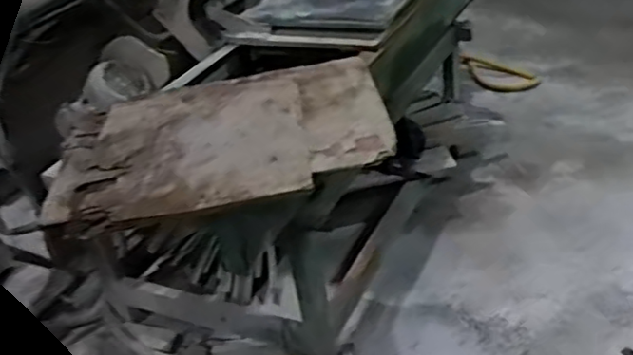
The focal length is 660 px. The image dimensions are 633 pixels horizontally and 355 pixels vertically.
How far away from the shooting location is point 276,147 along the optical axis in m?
1.338

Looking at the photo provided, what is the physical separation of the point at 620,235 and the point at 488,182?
1.726 feet

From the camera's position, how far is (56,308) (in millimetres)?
2149

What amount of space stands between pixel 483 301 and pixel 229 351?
74.5 cm

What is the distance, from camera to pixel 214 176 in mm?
1312

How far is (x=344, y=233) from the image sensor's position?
7.240ft

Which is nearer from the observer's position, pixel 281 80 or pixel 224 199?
pixel 224 199

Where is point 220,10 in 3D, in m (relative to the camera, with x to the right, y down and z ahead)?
(-0.303, -0.529, 2.110)

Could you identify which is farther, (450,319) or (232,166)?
(450,319)

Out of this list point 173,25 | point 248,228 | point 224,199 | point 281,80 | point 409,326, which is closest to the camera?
point 224,199

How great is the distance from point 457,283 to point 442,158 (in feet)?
1.483

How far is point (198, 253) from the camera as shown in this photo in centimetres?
207.4

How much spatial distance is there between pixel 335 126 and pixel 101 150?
52.2 centimetres

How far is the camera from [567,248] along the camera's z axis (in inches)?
80.73

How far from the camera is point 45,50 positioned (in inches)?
92.31

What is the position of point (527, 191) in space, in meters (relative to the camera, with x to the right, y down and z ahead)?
(0.722, 0.047, 2.280)

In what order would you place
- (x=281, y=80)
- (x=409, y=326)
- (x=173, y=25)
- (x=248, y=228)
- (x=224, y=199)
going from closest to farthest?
(x=224, y=199) → (x=248, y=228) → (x=281, y=80) → (x=409, y=326) → (x=173, y=25)

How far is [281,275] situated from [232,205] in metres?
0.827

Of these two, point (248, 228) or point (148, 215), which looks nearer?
point (148, 215)

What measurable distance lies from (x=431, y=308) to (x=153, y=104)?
0.983 meters

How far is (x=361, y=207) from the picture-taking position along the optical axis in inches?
87.87

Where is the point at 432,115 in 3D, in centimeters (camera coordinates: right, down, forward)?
(40.5, -21.6, 231.1)

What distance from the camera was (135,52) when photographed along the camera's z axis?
180.1cm
